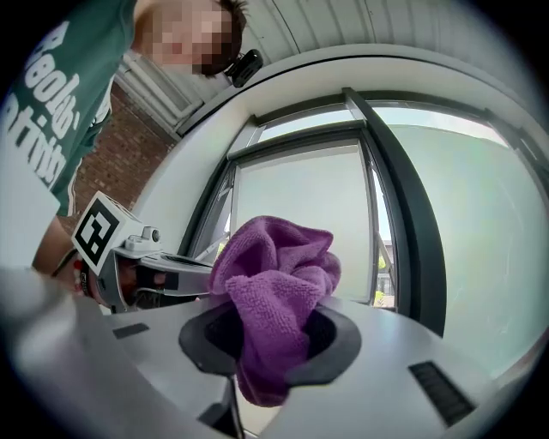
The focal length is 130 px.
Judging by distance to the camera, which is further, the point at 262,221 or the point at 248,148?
the point at 248,148

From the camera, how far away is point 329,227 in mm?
534

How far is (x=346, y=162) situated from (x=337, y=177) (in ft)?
0.317

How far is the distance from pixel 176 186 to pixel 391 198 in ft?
2.854

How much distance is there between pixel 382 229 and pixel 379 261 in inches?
4.92

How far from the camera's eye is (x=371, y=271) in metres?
0.418

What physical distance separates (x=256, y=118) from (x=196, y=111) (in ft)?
2.688

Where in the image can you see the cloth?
(273, 291)

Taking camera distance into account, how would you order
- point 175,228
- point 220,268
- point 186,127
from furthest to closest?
point 186,127
point 175,228
point 220,268

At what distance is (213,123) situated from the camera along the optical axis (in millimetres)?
704

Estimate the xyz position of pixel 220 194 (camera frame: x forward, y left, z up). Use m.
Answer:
(0.729, 0.324, 0.169)

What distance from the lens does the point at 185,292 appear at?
0.377ft

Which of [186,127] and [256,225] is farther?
[186,127]

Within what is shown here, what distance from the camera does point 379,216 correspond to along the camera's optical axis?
0.437 m

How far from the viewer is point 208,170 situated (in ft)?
2.348

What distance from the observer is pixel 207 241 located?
65.9cm

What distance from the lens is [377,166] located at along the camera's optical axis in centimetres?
35.9

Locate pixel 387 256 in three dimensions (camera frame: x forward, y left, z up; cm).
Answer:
(33.2, -36.2, -11.0)
